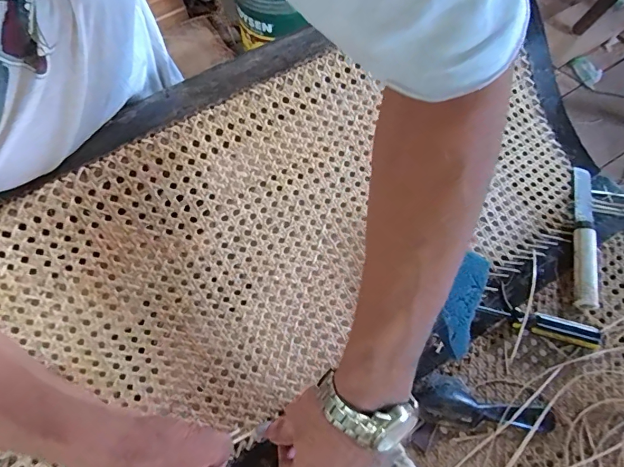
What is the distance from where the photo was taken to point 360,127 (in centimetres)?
43.7

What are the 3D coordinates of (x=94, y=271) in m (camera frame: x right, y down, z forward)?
(-0.196, 0.034, 0.369)

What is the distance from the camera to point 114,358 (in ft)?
1.231

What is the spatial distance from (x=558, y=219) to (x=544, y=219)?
18mm

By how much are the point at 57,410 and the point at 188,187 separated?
20.6 centimetres

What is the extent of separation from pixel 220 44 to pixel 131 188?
142.6 centimetres

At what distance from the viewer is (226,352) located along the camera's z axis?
1.302ft

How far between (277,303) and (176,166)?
16.5 centimetres

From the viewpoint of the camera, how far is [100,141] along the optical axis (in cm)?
38.3

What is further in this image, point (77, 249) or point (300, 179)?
point (300, 179)

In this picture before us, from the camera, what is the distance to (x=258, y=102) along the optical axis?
1.336ft

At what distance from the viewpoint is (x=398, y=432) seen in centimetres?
30.2

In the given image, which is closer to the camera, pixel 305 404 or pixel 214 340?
pixel 305 404

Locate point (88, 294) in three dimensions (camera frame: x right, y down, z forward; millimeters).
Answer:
(-201, 55, 368)

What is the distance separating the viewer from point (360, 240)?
43.6cm

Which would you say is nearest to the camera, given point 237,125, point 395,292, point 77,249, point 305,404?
point 395,292

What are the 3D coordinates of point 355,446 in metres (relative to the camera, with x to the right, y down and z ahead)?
(0.032, 0.157, 0.301)

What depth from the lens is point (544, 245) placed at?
1.596 ft

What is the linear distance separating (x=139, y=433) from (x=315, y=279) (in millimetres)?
204

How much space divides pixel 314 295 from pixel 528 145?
1.084ft

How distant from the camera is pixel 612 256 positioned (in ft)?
1.579

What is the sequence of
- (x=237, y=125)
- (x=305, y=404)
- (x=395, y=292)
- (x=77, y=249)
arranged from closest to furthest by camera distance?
(x=395, y=292), (x=305, y=404), (x=77, y=249), (x=237, y=125)

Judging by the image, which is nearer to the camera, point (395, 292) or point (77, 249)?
point (395, 292)
